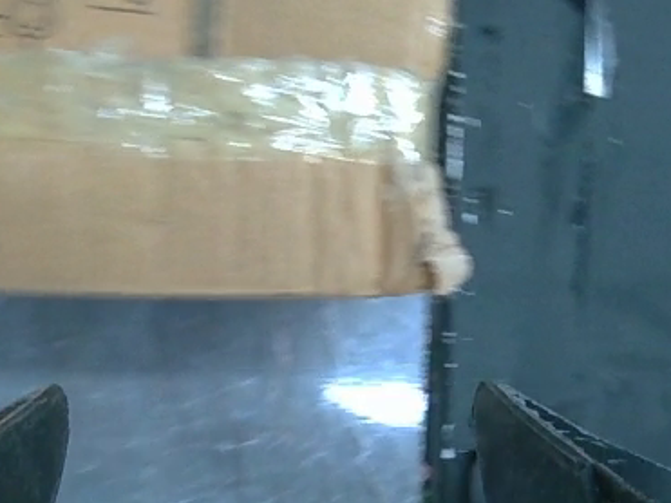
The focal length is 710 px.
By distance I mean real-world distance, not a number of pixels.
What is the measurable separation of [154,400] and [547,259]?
0.611ft

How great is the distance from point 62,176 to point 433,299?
19.5cm

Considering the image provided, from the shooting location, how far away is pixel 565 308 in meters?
0.327

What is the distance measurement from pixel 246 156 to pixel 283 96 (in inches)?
0.64

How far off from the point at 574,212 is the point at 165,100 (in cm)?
21.9

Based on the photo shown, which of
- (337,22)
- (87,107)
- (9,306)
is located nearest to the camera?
(87,107)

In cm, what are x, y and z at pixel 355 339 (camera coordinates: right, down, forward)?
(0.9, 3.9, 31.7)

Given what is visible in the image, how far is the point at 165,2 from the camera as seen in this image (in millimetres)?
198

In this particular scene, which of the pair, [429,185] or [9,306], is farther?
[9,306]

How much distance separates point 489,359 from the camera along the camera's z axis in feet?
1.061

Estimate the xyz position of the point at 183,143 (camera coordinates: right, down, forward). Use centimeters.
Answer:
(-3.6, -2.5, 16.8)

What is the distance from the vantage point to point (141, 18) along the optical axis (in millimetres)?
197

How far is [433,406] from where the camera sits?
32.1 cm

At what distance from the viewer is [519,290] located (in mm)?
326

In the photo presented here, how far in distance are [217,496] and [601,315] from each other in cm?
19.1

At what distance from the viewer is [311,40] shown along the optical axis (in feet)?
0.612

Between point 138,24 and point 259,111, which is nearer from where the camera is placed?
point 259,111

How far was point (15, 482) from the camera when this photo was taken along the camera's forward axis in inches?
4.49

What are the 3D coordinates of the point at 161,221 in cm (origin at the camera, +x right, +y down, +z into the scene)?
(-4.2, -0.7, 16.8)

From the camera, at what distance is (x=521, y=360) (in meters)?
0.325

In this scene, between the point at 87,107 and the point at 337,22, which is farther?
the point at 337,22

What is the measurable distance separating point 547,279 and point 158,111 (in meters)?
0.215

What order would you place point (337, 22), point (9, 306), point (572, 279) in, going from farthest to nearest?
point (572, 279) → point (9, 306) → point (337, 22)
